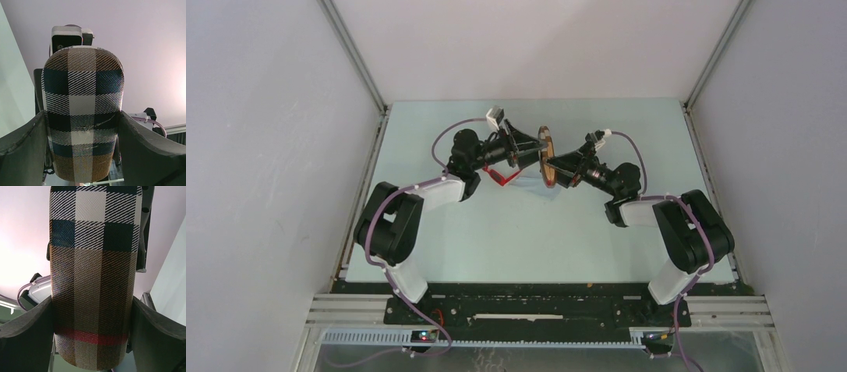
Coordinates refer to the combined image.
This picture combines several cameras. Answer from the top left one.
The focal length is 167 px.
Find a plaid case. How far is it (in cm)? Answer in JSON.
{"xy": [83, 116], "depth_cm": 12.8}
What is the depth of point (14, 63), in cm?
57.9
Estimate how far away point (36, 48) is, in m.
0.693
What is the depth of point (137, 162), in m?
0.081
